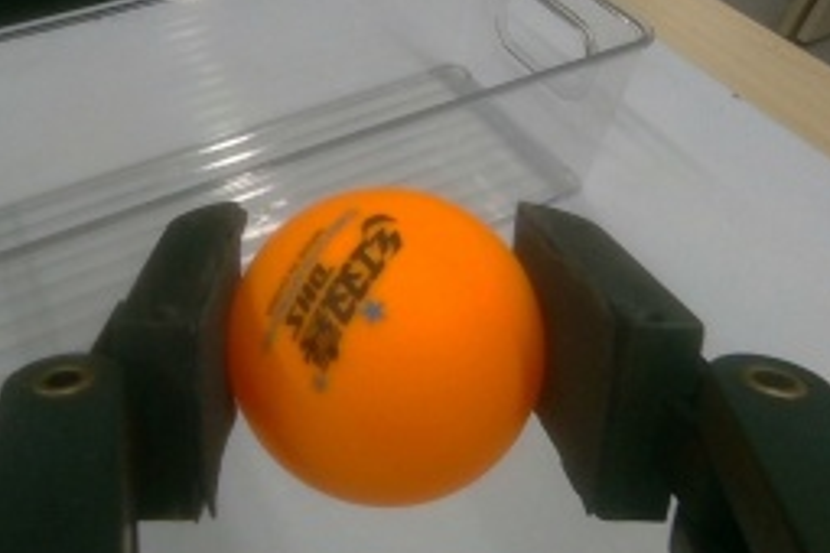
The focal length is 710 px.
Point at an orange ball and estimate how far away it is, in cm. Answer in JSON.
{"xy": [382, 343], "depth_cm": 7.3}
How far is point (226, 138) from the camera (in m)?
0.303
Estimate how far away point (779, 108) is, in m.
0.361
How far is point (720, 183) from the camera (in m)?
0.294
